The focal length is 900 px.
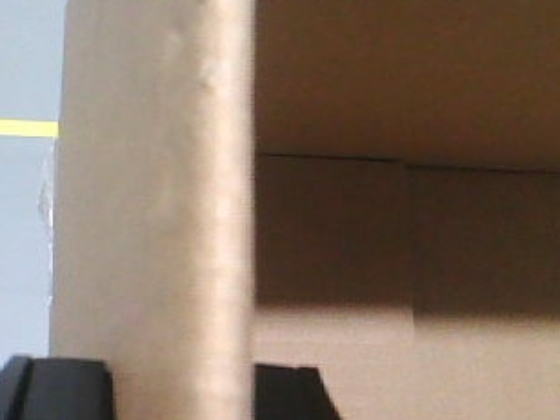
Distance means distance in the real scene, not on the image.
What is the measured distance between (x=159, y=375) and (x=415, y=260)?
0.935 feet

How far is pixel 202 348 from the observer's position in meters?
0.09

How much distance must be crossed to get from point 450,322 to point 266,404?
277 mm

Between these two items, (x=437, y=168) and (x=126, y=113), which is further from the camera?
(x=437, y=168)

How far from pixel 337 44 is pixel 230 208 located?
188 mm

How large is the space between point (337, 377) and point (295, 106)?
0.335 feet

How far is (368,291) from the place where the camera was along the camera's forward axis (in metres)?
0.35

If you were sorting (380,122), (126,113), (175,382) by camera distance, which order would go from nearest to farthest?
(175,382) < (126,113) < (380,122)

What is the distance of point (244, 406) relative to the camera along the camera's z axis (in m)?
0.08

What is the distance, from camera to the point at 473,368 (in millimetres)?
362

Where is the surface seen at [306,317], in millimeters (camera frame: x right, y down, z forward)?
(10, 40, 342)

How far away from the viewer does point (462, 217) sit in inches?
15.27

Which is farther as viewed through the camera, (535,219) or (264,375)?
(535,219)

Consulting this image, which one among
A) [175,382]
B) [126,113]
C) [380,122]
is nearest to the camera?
[175,382]

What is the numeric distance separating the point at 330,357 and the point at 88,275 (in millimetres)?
202

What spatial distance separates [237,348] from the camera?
0.09 metres

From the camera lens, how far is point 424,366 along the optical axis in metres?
0.36

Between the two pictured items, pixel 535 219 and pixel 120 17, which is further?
pixel 535 219

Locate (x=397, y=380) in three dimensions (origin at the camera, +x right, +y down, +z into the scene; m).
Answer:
(0.044, 0.065, 0.351)

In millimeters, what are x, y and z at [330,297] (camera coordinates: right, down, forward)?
(19, 33, 349)

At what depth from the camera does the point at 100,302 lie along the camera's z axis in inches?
5.15

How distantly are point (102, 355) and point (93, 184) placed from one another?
0.05m

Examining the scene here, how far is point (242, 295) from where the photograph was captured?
89 mm
